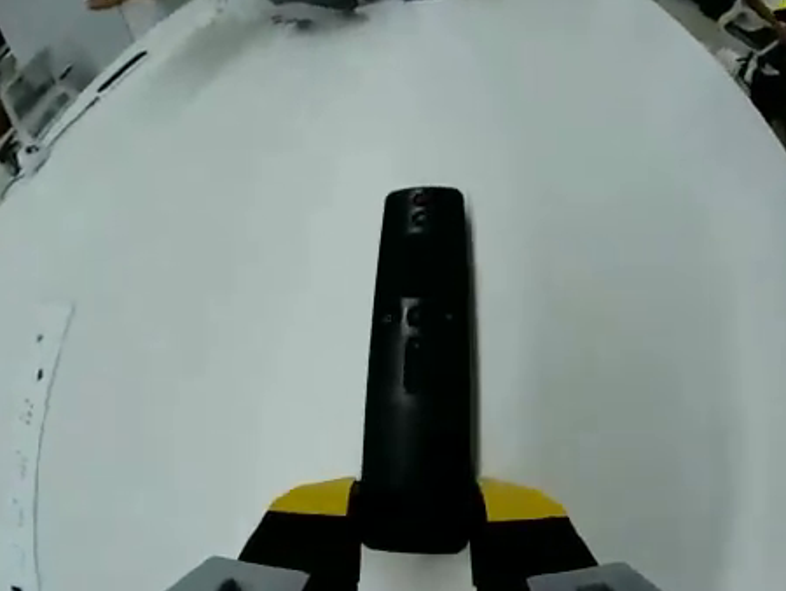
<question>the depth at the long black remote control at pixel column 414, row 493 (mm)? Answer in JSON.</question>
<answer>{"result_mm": 103}</answer>
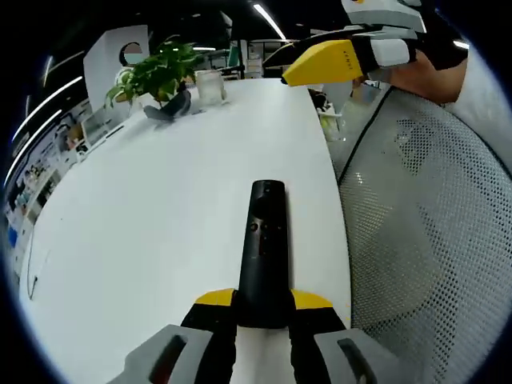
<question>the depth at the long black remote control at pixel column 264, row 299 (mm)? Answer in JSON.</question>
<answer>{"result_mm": 100}</answer>
